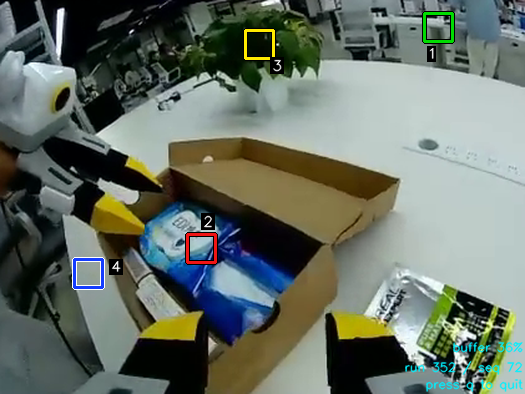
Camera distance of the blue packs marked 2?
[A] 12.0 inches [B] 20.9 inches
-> A
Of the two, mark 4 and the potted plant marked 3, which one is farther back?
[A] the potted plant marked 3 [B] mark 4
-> A
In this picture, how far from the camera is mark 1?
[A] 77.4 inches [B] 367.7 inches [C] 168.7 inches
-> A
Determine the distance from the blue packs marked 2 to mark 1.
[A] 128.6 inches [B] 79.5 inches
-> A
